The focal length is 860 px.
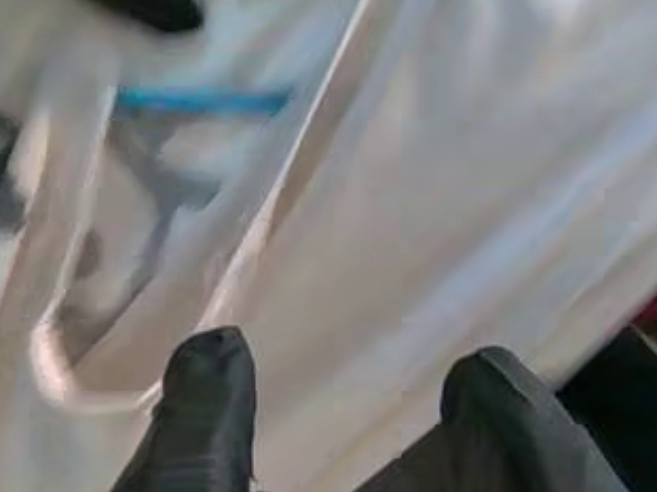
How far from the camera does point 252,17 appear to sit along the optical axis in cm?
29.7

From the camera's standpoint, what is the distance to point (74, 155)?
31.0cm

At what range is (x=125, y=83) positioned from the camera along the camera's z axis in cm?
30.6

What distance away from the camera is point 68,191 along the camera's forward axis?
1.035 ft

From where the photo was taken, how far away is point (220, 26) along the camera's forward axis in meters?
0.30

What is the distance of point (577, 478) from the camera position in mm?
76

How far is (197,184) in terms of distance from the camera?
0.32 m

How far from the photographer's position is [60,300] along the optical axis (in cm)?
34.1
